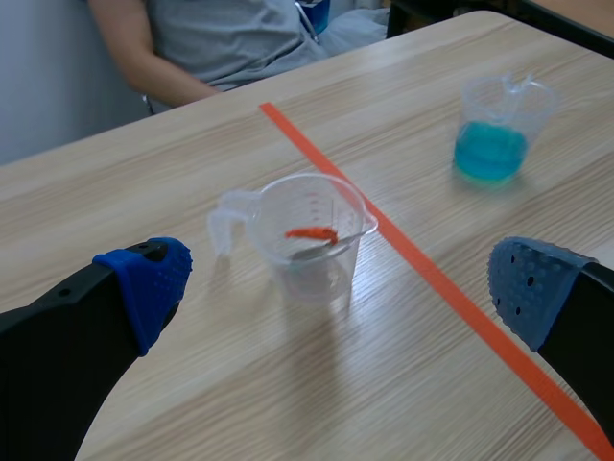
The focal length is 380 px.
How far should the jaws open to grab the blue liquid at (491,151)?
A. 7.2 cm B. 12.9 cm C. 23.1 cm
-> A. 7.2 cm
